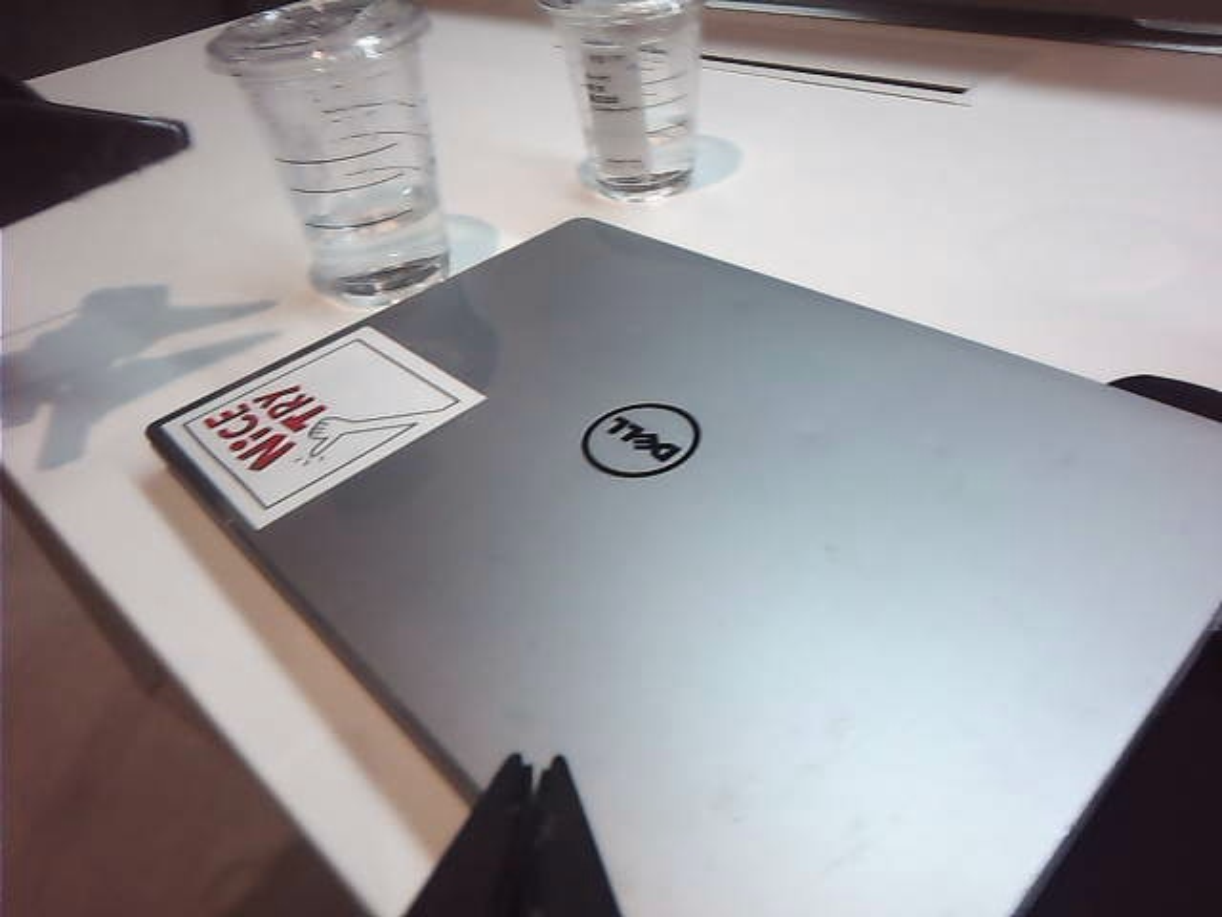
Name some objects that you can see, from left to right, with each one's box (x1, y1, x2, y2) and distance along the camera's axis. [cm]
silver Dell laptop: [149, 220, 1222, 917]; 22.9 cm
clear plastic cup: [208, 0, 449, 306]; 36.8 cm
clear plastic cup: [538, 0, 703, 201]; 45.1 cm

